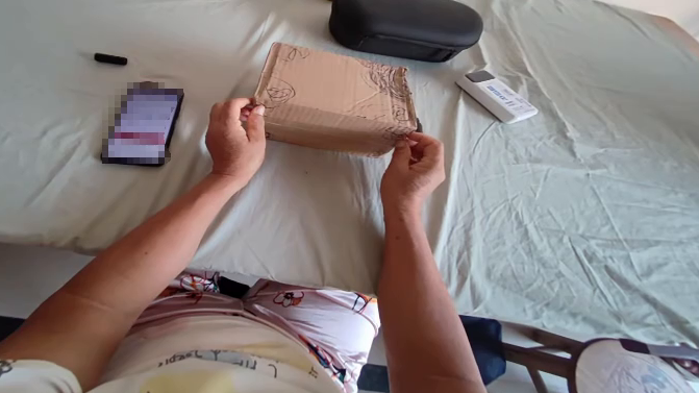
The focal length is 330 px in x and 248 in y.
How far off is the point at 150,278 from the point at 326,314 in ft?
0.84

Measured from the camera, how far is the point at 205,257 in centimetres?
37.6

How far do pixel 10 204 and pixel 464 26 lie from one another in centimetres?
79.3

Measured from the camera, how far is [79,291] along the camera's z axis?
0.898ft

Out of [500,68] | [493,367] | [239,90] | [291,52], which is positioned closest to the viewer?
[291,52]

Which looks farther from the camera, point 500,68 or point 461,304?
point 500,68

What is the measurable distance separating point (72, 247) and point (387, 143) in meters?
0.41

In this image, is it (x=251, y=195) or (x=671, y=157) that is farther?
(x=671, y=157)

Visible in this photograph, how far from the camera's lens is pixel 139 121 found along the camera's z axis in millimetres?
389

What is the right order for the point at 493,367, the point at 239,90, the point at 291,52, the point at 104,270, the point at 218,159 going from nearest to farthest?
the point at 104,270 → the point at 218,159 → the point at 291,52 → the point at 239,90 → the point at 493,367

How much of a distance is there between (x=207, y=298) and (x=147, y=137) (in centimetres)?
29.2

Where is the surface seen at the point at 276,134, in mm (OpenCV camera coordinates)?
(-99, -112, 437)

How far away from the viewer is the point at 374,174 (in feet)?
1.63

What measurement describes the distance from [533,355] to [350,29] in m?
0.99

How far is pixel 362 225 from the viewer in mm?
461

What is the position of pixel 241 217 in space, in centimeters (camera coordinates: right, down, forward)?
(-13.4, 3.6, 40.5)

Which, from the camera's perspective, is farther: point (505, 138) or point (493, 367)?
point (493, 367)

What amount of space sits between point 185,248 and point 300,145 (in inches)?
9.30

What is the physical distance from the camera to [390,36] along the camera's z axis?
566 mm

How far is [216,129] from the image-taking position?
34.0cm

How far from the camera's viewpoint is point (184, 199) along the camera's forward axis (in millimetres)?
334

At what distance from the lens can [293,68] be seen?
388 millimetres

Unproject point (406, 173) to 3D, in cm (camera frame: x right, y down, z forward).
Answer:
(6.5, -3.9, 41.7)
